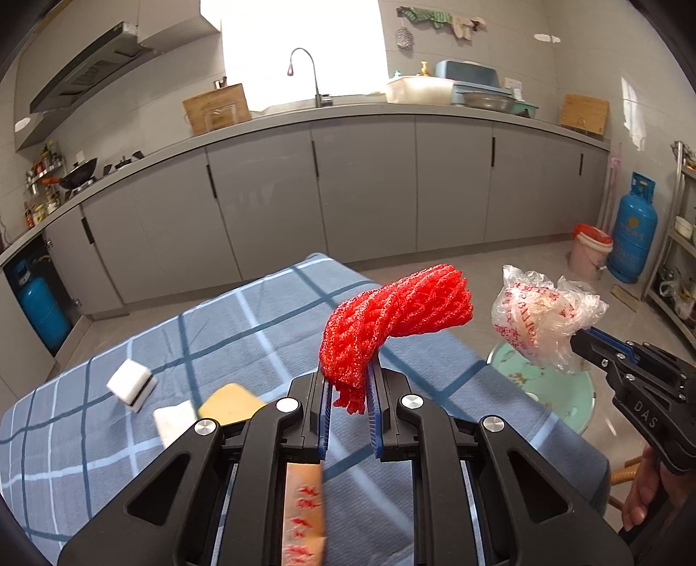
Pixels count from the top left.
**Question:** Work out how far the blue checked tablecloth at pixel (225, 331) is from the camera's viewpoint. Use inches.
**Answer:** 13.3 inches

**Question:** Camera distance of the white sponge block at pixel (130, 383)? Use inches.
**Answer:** 8.8 inches

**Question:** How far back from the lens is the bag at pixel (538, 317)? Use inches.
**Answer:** 5.7 inches

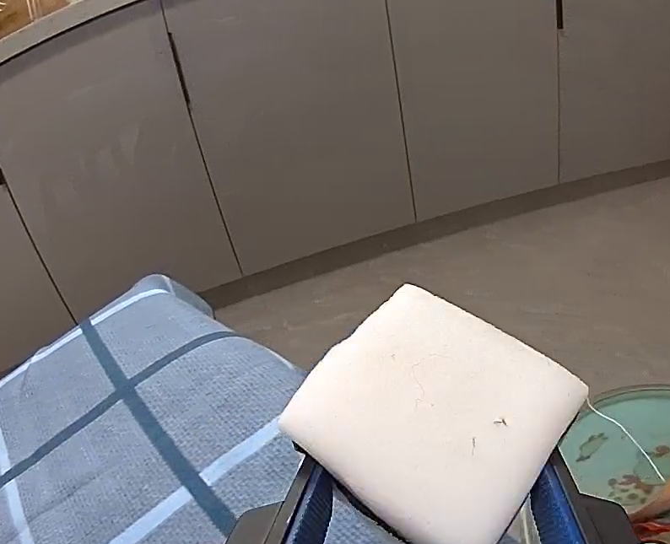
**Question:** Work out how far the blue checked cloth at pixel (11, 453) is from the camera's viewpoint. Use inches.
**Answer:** 11.5 inches

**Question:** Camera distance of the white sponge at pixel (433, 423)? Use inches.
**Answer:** 4.2 inches

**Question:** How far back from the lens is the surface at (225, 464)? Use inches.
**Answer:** 9.9 inches

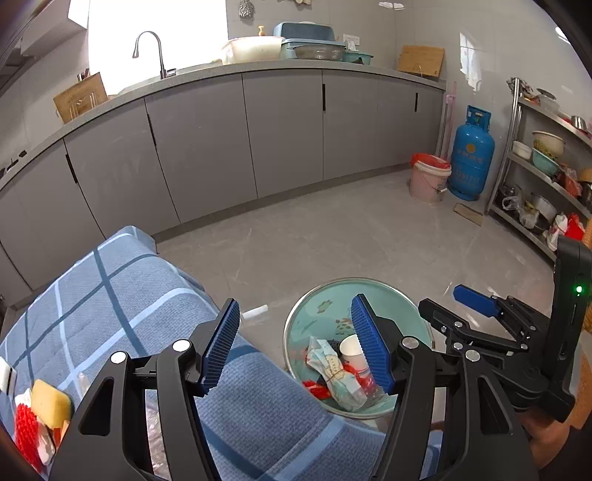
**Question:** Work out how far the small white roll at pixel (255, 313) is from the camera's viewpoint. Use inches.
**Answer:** 30.0 inches

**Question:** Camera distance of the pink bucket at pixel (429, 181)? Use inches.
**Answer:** 44.8 inches

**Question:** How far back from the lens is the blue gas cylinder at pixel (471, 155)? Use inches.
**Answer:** 41.4 inches

